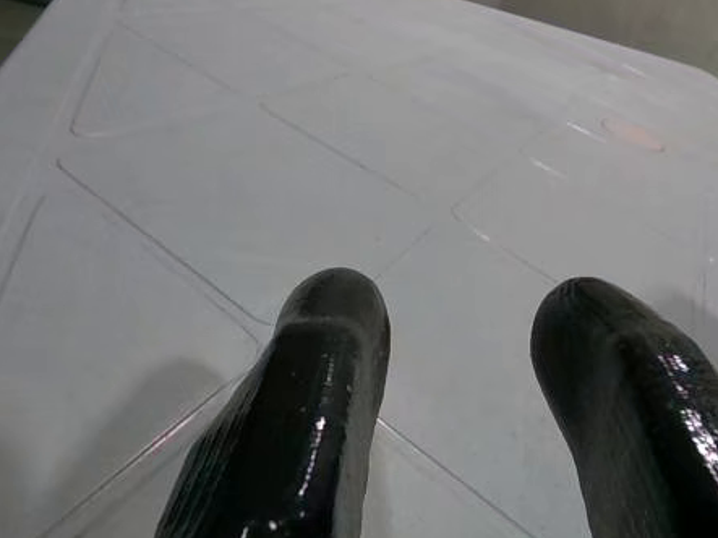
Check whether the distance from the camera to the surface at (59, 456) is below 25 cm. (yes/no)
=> Yes.
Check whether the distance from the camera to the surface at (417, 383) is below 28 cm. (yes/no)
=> Yes.
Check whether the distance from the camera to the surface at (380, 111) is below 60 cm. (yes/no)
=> Yes.
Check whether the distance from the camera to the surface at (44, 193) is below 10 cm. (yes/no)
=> No.
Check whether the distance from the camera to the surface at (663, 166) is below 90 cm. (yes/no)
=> Yes.
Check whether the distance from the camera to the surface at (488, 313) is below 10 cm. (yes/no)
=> No.
